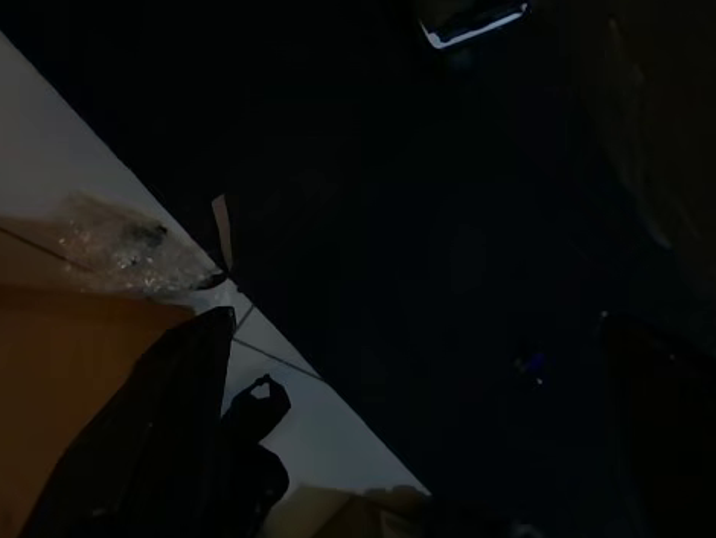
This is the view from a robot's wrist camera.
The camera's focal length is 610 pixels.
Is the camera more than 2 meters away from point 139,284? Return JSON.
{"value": false}
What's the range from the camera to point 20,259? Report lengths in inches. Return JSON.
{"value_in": 27.7}
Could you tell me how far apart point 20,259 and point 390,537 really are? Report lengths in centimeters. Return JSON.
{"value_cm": 64.2}
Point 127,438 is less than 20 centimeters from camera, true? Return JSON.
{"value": true}
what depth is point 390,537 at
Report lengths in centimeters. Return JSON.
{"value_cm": 91.4}
